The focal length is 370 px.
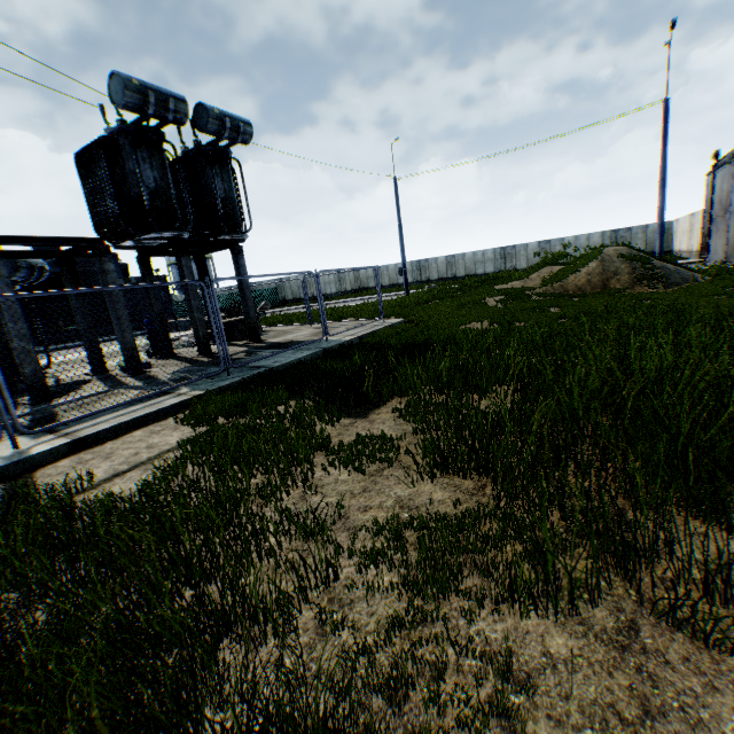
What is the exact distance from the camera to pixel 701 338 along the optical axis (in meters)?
4.70

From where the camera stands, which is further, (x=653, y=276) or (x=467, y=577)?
(x=653, y=276)

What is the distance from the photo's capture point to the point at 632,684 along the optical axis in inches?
64.1

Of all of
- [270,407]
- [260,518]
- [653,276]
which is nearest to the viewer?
[260,518]

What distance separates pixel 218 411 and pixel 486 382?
426cm

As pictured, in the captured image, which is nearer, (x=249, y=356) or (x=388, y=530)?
(x=388, y=530)

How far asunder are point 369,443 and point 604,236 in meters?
44.8

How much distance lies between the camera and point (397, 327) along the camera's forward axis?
12398 mm

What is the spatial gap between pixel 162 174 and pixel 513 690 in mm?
13178

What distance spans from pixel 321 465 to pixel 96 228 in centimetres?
1175

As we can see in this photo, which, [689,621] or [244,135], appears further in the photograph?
[244,135]

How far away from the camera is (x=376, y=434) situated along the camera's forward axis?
14.4ft

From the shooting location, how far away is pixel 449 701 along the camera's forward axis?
5.43ft

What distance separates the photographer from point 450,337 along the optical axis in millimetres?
8914

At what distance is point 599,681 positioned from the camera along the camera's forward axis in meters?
1.65

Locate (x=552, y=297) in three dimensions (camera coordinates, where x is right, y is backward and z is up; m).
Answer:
(7.57, -15.00, 2.84)

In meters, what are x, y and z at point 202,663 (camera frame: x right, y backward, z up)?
(-0.84, -1.88, -1.52)

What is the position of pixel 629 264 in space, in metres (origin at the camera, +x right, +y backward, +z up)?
(10.64, -14.90, 4.17)

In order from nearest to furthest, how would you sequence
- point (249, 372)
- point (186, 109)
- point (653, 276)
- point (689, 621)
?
1. point (689, 621)
2. point (249, 372)
3. point (186, 109)
4. point (653, 276)

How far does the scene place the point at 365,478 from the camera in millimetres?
3607

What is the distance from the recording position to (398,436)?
446 cm

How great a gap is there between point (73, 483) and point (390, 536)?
3.63m

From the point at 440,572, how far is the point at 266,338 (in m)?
13.0
